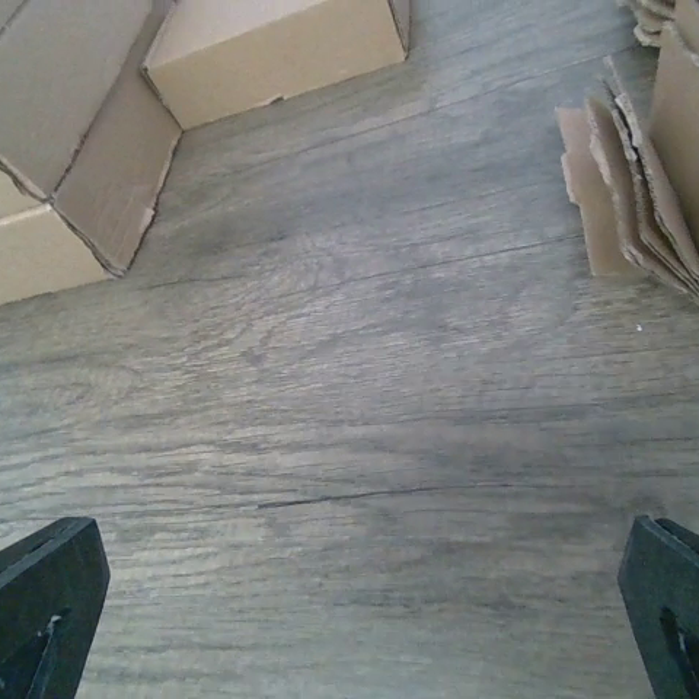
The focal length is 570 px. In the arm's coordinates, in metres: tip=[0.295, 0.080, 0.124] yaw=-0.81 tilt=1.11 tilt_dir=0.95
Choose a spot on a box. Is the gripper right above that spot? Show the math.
Box: pixel (226, 58)
Where the gripper would land: (487, 653)
Error right in the picture: about -0.119 m
Error up in the picture: about 0.361 m
Picture right, in the arm's axes = (cos(yaw), sin(yaw)) = (cos(-0.81), sin(-0.81)) = (0.689, -0.724)
Picture up, in the arm's axes = (-sin(yaw), cos(yaw)) = (0.724, 0.689)
Move = error right * picture right + error up * picture up = -0.119 * (0.689, -0.724) + 0.361 * (0.724, 0.689) = (0.179, 0.335) m
Goal = tip + move = (0.295, 0.080) + (0.179, 0.335) = (0.474, 0.415) m
Length of the move = sqrt(0.179^2 + 0.335^2) = 0.380 m
Lined up (within 0.02 m)? 0.380 >= 0.02, so no
